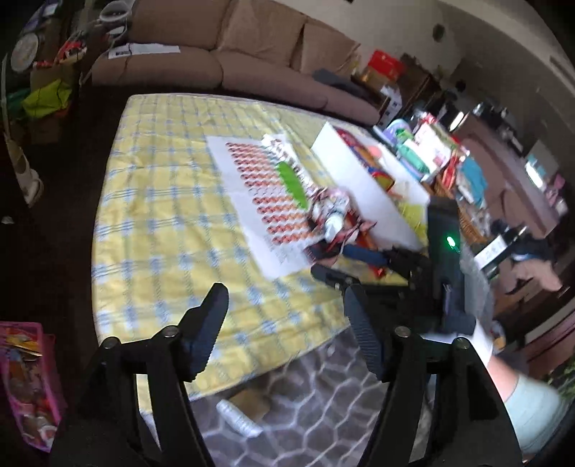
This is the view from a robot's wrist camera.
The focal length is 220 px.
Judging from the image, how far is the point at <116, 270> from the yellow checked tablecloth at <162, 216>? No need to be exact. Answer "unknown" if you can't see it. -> They're about 8 centimetres apart.
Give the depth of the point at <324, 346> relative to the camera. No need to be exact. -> About 20 centimetres.
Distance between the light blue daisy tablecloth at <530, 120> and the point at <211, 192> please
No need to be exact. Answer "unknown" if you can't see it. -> unknown
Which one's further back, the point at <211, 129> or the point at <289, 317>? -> The point at <211, 129>, I'd say.
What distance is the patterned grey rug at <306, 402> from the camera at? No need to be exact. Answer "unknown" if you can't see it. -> It's roughly 15 centimetres from the lens.
